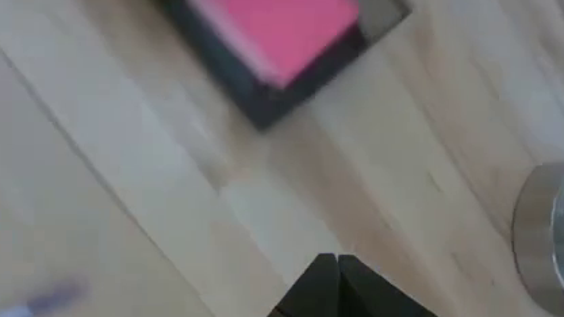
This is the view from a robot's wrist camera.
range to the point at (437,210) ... 31 cm
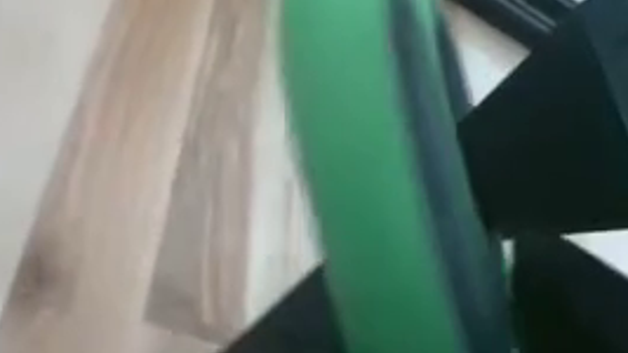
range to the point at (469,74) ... 48 cm
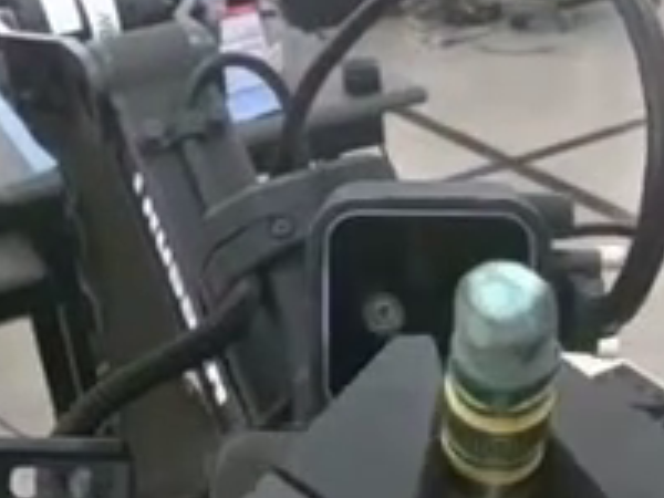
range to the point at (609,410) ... 9 cm
